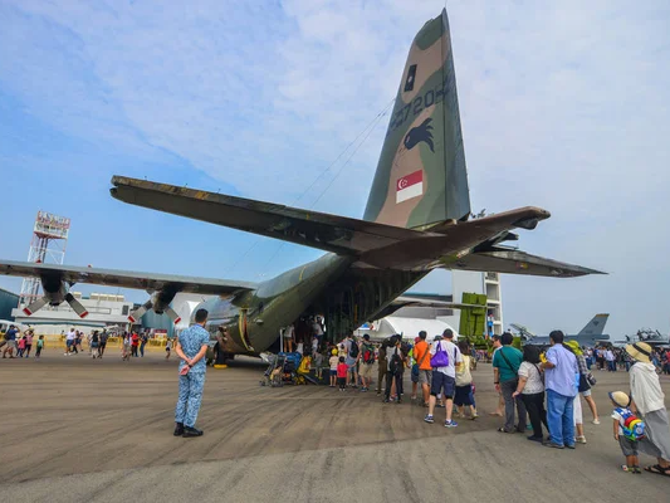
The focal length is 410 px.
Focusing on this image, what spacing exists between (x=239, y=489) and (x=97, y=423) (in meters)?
3.53

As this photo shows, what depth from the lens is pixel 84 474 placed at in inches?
143

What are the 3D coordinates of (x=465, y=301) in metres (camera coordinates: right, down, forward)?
(10.05, 3.82, 31.67)

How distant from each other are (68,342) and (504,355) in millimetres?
24124

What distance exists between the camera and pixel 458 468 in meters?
4.40

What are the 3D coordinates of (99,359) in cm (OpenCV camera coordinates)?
(-1200, 548, 2025)

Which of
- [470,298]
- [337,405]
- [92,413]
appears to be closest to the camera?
[92,413]

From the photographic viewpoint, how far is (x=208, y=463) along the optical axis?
4.11 meters

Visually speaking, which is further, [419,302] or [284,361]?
[419,302]

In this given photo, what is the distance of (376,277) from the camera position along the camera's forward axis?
11790 mm

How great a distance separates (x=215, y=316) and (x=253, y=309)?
5071 mm

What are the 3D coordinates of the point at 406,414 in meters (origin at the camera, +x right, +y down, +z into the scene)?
(1.33, 3.04, 7.64)

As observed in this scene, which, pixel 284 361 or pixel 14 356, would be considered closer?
pixel 284 361

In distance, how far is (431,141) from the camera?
879 cm

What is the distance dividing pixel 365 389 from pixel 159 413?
19.6ft

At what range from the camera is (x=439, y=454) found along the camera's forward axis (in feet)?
16.0

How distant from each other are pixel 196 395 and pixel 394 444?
2643 millimetres

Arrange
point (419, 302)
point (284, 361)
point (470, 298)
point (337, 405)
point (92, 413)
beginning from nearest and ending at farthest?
point (92, 413)
point (337, 405)
point (284, 361)
point (419, 302)
point (470, 298)

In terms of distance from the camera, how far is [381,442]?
17.6 ft

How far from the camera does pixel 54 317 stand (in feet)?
189

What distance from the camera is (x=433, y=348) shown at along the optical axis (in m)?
7.83

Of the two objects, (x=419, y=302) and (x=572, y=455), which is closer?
(x=572, y=455)

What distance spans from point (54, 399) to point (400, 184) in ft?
27.6
